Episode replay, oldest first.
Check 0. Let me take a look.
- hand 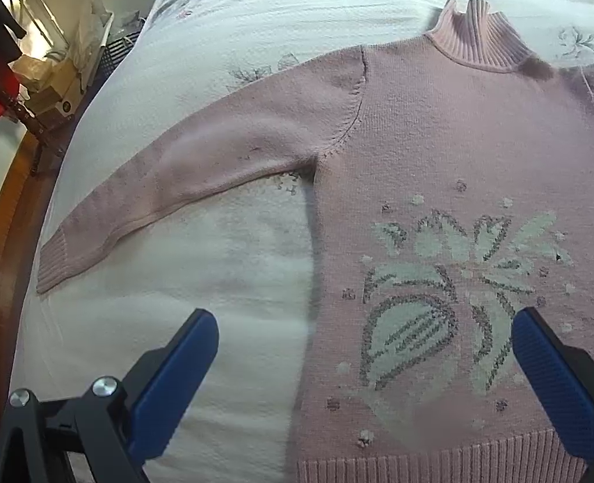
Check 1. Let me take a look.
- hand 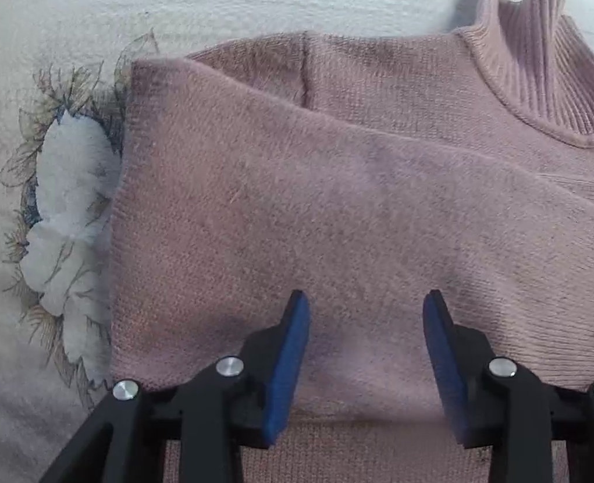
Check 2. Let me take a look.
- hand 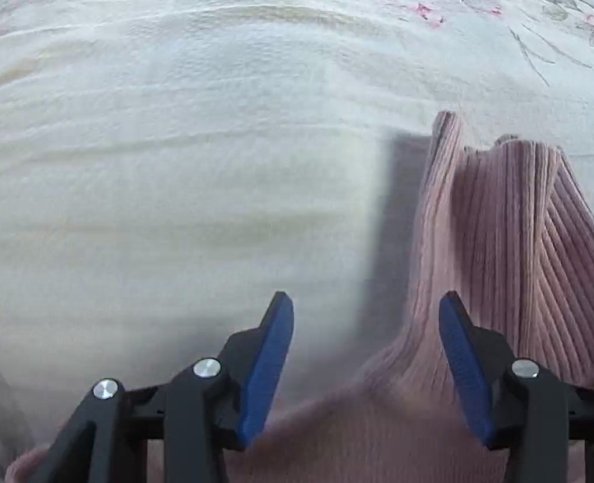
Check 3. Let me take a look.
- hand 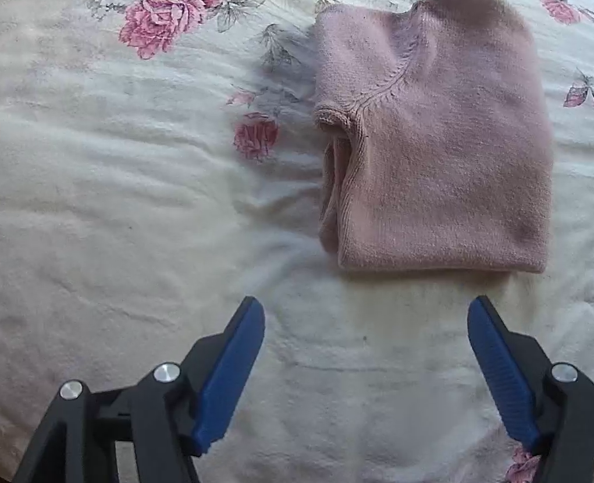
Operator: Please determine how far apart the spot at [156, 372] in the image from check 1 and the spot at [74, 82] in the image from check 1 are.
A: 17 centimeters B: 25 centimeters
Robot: A: 17 centimeters
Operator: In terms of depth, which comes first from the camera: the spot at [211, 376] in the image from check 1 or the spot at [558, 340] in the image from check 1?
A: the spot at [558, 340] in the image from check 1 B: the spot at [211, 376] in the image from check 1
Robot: B: the spot at [211, 376] in the image from check 1
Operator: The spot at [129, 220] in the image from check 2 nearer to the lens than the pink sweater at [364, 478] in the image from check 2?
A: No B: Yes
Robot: A: No
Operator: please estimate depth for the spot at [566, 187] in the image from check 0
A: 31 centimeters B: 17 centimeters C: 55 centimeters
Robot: A: 31 centimeters
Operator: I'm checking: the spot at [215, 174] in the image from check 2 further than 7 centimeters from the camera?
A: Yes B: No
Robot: A: Yes
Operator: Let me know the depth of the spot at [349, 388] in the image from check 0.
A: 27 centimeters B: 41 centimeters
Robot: A: 27 centimeters
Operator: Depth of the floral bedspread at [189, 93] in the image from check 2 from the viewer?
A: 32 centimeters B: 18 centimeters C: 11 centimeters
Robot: B: 18 centimeters
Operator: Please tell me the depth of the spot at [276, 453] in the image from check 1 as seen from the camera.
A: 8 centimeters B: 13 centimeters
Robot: B: 13 centimeters
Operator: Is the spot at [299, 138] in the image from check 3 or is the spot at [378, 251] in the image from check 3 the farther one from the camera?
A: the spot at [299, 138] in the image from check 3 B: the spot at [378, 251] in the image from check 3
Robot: A: the spot at [299, 138] in the image from check 3
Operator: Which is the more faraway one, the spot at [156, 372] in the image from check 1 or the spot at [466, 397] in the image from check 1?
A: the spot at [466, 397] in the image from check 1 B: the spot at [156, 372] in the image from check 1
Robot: B: the spot at [156, 372] in the image from check 1
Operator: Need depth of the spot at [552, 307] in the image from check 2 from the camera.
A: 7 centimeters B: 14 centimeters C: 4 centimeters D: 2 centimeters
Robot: B: 14 centimeters
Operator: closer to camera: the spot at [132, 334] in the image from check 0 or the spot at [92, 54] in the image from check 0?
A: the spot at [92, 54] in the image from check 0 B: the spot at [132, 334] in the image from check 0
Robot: B: the spot at [132, 334] in the image from check 0
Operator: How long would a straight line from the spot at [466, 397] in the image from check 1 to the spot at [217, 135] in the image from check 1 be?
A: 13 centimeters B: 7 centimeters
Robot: A: 13 centimeters
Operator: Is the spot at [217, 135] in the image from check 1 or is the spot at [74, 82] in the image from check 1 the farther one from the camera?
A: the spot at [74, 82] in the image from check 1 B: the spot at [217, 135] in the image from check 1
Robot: A: the spot at [74, 82] in the image from check 1
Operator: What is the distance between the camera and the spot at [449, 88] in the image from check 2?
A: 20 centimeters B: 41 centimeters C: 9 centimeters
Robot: A: 20 centimeters
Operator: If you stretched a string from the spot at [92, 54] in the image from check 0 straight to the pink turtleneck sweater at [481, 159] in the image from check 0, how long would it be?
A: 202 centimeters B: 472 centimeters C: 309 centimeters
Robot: A: 202 centimeters
